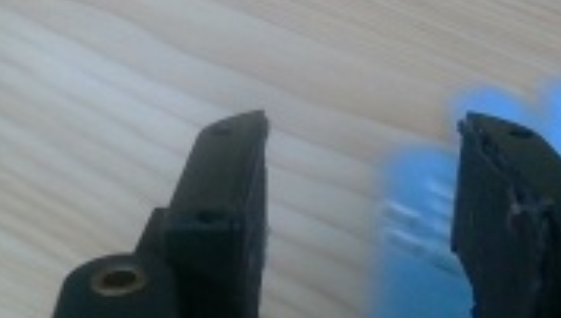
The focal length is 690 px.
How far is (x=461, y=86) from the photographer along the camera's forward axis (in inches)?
7.28

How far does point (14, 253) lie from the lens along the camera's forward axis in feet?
0.551

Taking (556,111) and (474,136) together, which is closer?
(474,136)

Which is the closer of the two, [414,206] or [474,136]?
[474,136]

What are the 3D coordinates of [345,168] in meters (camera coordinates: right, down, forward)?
(0.017, 0.002, 0.175)

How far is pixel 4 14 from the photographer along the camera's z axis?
202 mm

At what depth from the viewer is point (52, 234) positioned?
0.170 meters

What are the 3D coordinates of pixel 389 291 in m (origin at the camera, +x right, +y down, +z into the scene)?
(0.024, 0.029, 0.152)

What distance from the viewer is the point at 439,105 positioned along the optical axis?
0.598 ft

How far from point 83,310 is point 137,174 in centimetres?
11.2

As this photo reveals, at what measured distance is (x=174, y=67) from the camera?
0.191 metres

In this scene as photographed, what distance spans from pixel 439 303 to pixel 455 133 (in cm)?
4.9

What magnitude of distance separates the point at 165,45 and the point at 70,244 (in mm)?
62

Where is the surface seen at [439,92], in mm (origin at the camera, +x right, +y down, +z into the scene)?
(43, -18, 184)

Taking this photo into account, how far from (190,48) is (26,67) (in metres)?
0.046

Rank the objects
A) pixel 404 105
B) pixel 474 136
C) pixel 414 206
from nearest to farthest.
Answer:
pixel 474 136 < pixel 414 206 < pixel 404 105

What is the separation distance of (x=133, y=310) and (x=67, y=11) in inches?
6.10

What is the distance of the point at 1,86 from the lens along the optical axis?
19.0cm

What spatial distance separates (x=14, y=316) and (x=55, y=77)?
6.7 cm

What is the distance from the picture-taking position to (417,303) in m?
0.150

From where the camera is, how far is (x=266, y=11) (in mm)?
199

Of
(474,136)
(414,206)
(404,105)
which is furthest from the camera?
(404,105)
